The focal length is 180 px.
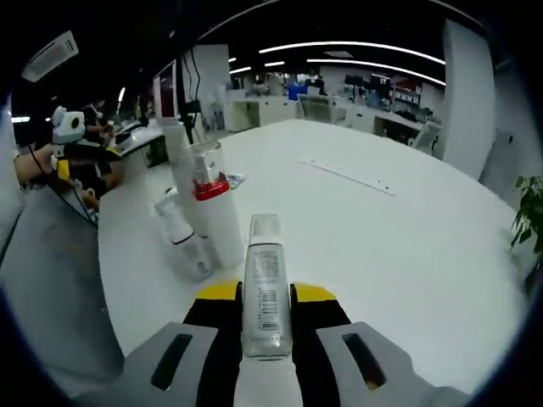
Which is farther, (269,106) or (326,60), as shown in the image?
(326,60)

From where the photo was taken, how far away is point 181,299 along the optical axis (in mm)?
197

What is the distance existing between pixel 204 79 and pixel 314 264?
15.813 ft

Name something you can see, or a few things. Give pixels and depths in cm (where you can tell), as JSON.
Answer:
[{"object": "clear bottle", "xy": [266, 288]}, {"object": "long thin strip", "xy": [348, 176], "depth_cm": 43.5}, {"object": "red band", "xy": [212, 188]}, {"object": "small bottle", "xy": [181, 232], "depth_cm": 17.4}, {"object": "taller white bottle", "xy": [176, 139], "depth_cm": 16.8}, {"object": "white table", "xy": [398, 254], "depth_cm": 22.9}]

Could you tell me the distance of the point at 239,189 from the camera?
409 millimetres

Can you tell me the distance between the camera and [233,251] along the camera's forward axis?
0.747ft

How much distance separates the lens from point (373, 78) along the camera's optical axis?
3.345 metres

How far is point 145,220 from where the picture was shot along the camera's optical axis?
0.336 m

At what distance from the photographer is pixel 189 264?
0.198 metres

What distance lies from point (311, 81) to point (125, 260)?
5.918 m

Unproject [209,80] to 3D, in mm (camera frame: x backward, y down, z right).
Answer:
(-3556, -3097, -1484)

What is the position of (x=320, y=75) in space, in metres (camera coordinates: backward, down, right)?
(-4.246, -3.918, 1.567)

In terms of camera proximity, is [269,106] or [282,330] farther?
[269,106]

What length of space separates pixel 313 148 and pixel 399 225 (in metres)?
0.416

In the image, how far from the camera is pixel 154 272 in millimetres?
230

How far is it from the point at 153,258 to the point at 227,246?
0.154 metres

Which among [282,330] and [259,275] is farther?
[259,275]

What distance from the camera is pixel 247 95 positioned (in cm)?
350.1
